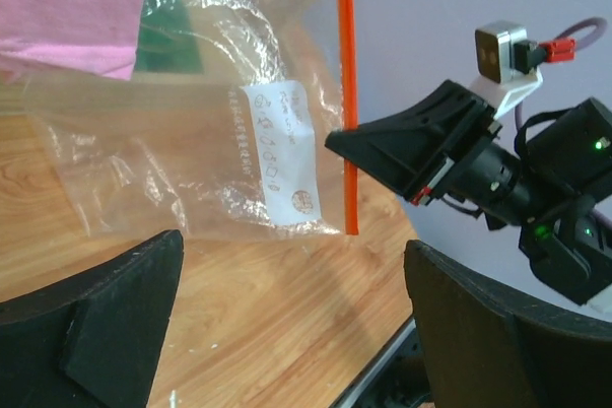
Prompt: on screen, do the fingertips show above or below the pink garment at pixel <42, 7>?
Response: Below

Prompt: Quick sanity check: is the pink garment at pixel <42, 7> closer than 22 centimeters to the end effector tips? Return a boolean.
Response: True

